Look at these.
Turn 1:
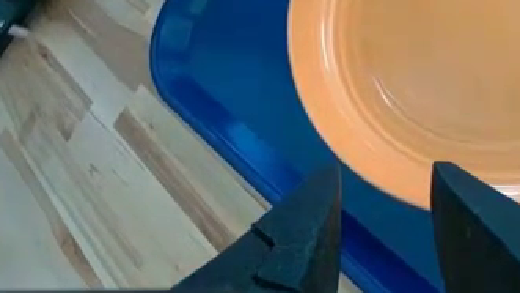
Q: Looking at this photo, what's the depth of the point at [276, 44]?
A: 37.6 cm, roughly.
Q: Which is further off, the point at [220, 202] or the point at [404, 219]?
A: That would be the point at [220, 202].
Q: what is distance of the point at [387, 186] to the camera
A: Close to 25.9 cm.
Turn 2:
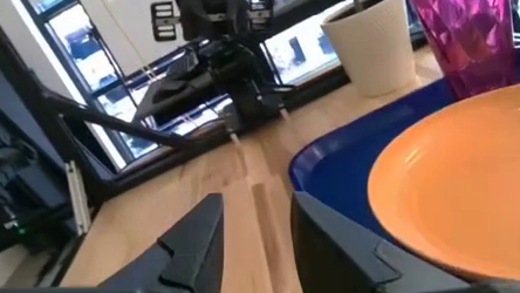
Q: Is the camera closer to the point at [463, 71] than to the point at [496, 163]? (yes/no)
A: No
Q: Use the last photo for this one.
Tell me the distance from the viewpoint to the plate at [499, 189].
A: 33.6 cm or so.
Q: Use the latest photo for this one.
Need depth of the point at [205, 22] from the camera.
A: 53.4 cm, roughly.
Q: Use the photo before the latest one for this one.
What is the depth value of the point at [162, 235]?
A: It's roughly 39.9 cm from the lens.
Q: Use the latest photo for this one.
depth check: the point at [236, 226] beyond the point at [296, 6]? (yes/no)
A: No
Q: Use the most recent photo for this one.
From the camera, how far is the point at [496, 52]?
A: 42.8 cm, roughly.
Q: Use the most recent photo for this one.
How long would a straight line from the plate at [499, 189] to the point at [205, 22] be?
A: Close to 40.3 cm.
